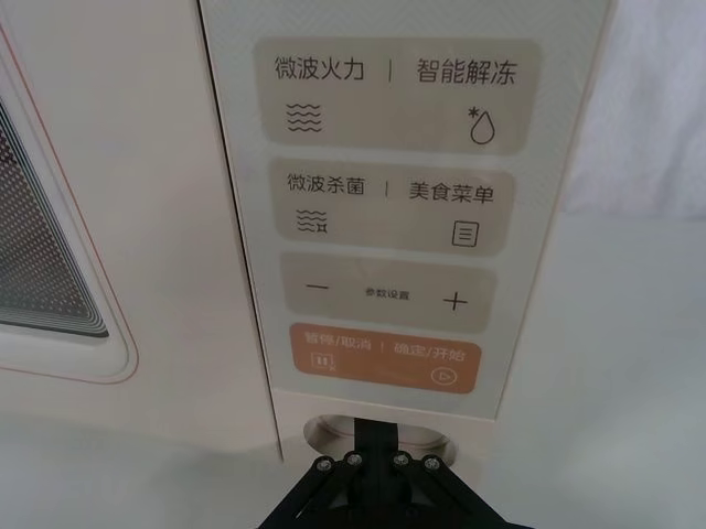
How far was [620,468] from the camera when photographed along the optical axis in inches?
7.85

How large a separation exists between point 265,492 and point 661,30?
0.460 m

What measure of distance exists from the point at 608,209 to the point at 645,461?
0.329m

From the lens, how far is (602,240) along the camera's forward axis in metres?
0.362

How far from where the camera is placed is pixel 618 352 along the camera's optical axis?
0.850ft

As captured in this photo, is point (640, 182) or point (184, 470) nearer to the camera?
point (184, 470)

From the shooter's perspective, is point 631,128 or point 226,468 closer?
point 226,468

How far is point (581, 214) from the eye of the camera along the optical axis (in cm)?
46.7

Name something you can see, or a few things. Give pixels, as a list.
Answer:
- orange key (383,357)
- button (329,429)

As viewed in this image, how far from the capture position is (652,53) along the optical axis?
37.6cm

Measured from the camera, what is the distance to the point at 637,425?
218 mm

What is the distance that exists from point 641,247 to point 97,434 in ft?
1.320

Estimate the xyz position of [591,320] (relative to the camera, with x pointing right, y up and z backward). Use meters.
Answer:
(0.157, -0.035, -0.283)

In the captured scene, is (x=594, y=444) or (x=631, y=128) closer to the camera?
(x=594, y=444)

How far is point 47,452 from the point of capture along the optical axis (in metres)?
0.206

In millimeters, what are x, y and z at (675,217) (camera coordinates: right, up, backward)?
(341, 52, -453)

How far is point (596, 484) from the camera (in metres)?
0.194

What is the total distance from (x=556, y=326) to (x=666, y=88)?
27.6 centimetres
